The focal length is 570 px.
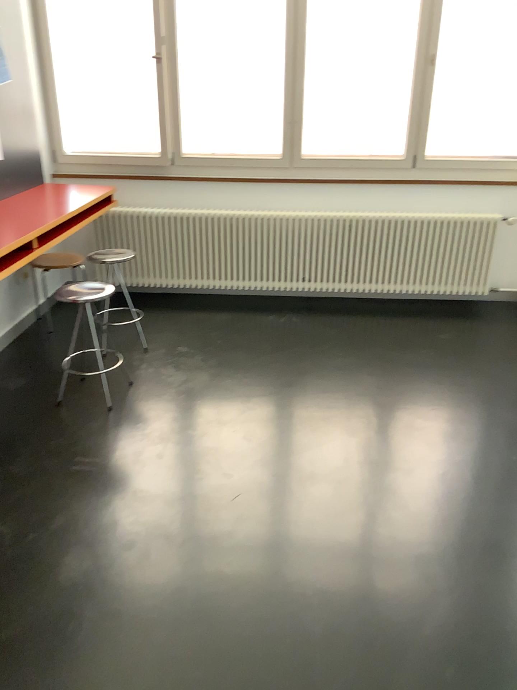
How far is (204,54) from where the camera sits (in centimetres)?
407

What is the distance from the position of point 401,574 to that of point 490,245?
292cm

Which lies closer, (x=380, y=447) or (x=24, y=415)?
(x=380, y=447)

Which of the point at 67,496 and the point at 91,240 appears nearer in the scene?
the point at 67,496

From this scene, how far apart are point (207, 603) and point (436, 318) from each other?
2868 mm

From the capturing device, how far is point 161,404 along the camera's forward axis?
9.90 ft

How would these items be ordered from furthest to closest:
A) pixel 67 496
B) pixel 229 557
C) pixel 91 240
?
1. pixel 91 240
2. pixel 67 496
3. pixel 229 557

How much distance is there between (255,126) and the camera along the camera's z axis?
14.0 ft

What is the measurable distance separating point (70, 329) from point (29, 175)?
1019mm

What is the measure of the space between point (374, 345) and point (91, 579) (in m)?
2.33

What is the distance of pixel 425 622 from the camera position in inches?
70.7

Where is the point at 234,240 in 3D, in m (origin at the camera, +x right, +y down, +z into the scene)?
(-0.18, -0.74, 4.34)

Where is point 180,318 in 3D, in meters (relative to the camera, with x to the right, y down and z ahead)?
(-0.55, -0.14, 4.12)

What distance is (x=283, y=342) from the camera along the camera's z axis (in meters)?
3.75

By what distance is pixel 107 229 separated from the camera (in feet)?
14.2

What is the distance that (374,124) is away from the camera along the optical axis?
4207 mm

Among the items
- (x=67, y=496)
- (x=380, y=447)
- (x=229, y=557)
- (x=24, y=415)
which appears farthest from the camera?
(x=24, y=415)

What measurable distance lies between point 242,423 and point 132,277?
6.89 ft

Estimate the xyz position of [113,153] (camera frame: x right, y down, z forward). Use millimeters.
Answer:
(-1100, -1400, 4363)

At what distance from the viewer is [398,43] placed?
4.02 meters

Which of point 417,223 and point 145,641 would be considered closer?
point 145,641

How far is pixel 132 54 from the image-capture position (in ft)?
13.5

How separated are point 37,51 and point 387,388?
3.18 m
